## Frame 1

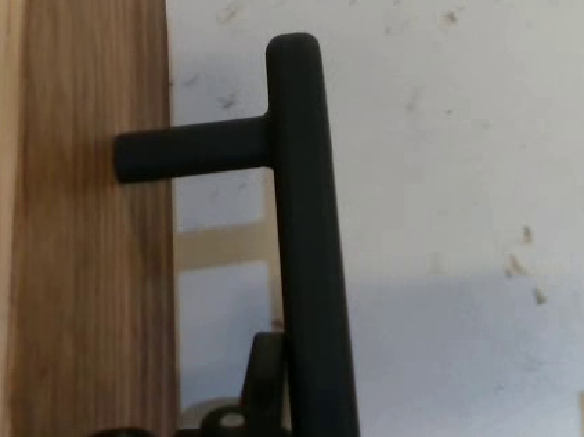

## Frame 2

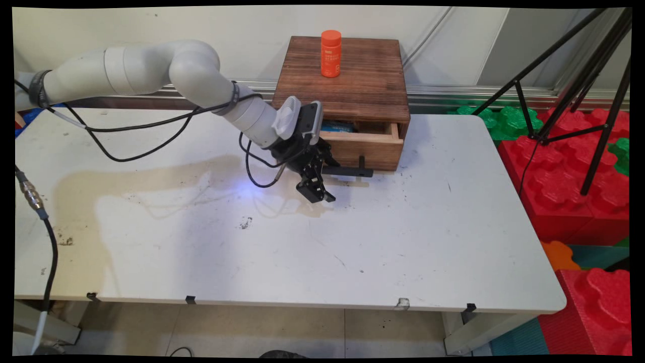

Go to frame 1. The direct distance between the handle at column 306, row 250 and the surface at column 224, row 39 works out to 13.7 centimetres.
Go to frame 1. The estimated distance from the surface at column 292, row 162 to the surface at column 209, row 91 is 10.7 centimetres.
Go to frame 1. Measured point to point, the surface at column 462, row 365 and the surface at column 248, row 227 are 8.2 centimetres apart.
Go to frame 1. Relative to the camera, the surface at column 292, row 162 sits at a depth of 20.0 centimetres.
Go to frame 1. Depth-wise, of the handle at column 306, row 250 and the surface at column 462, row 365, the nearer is the handle at column 306, row 250.
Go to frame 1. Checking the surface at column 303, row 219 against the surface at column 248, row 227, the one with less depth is the surface at column 303, row 219.
